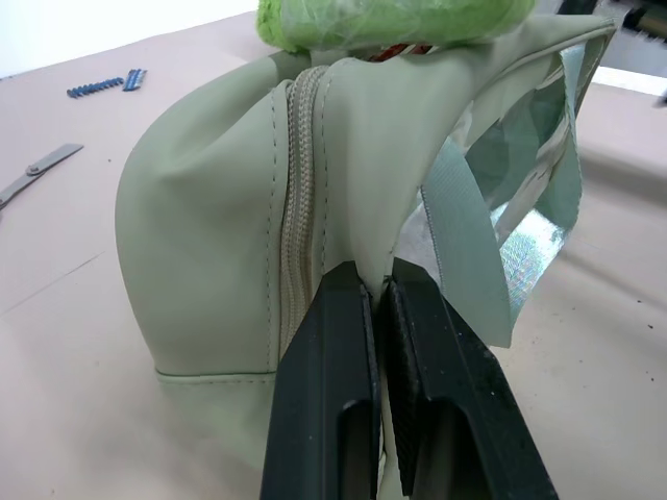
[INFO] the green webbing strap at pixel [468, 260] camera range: 12.2 cm
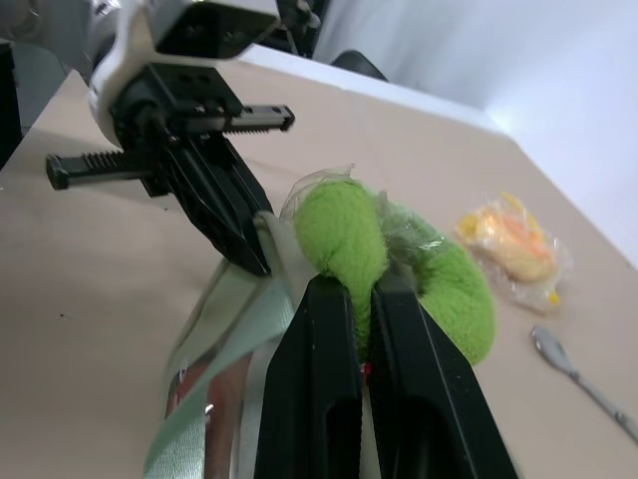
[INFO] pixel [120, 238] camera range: 28.8 cm
